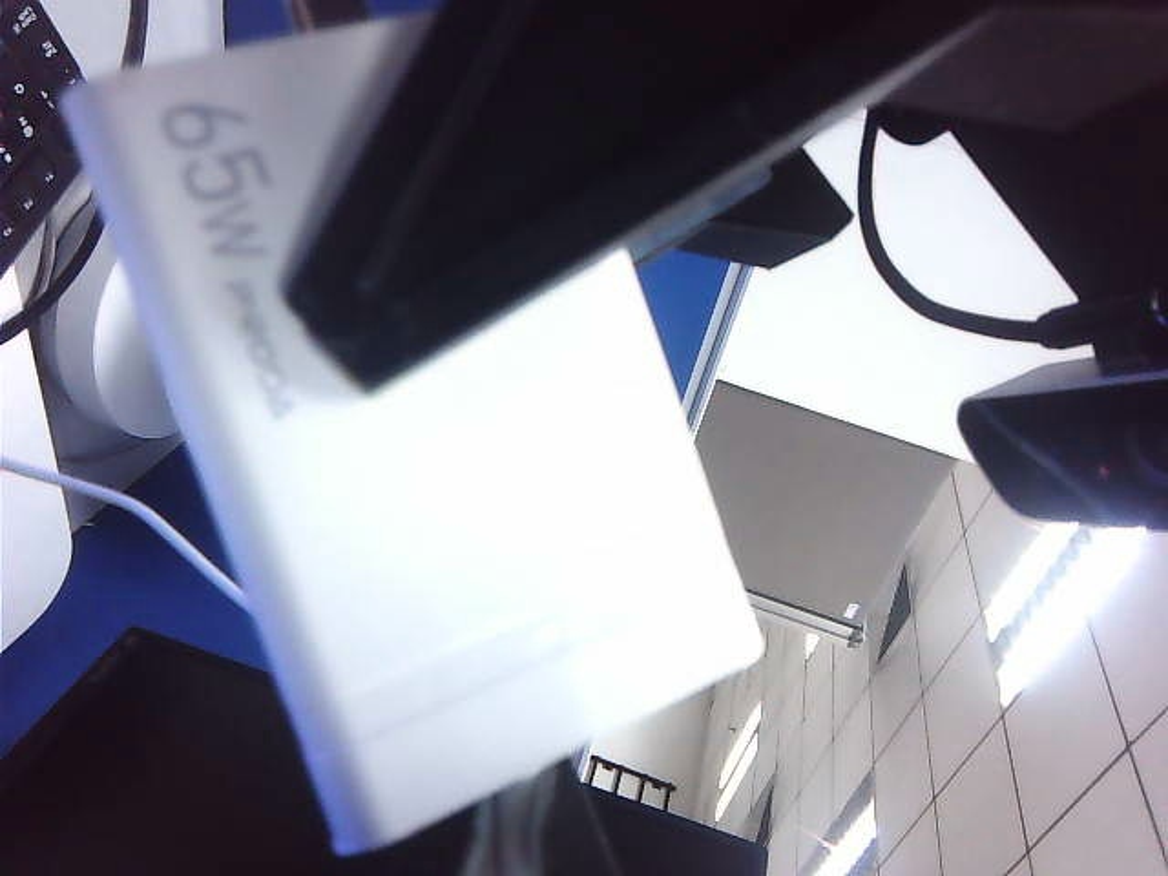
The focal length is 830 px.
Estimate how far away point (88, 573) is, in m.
0.653
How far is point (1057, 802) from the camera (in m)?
3.267
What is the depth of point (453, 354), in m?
0.073
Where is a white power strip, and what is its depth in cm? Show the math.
Location: (484, 564)
Opposite edges: (201, 477), (646, 313)
Size in the image = sqrt((646 - 201)^2 + (477 - 313)^2) = 474 px
Physical size ≈ 4.2 cm
Distance = focal length * physical size / size in the image = 830 * 4.2 / 474 = 7.4 cm
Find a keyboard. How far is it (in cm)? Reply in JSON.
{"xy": [39, 68], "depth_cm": 42.9}
